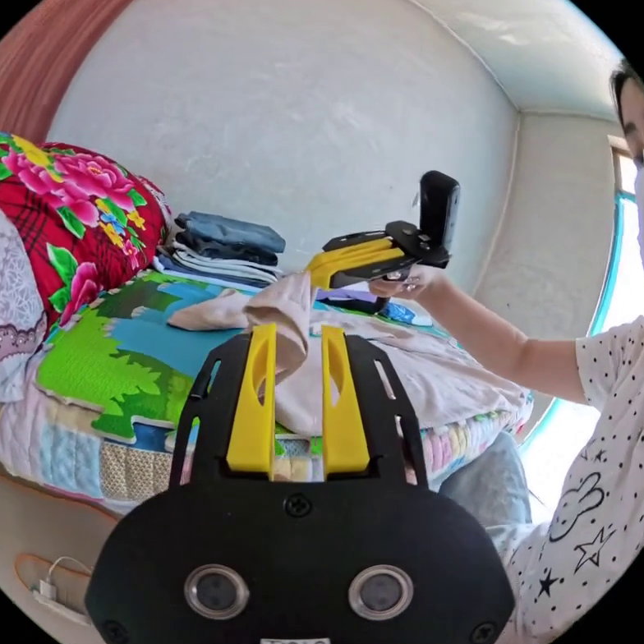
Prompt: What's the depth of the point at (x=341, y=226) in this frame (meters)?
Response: Approximately 1.423 meters.

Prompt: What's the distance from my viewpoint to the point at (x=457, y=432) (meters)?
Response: Approximately 0.473 meters.

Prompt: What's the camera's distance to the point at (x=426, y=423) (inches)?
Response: Approximately 17.1 inches.

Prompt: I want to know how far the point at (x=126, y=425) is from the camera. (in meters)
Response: Approximately 0.195 meters.

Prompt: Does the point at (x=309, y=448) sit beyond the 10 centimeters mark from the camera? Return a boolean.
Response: True

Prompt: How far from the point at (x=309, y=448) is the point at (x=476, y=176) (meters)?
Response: Approximately 2.538 meters.

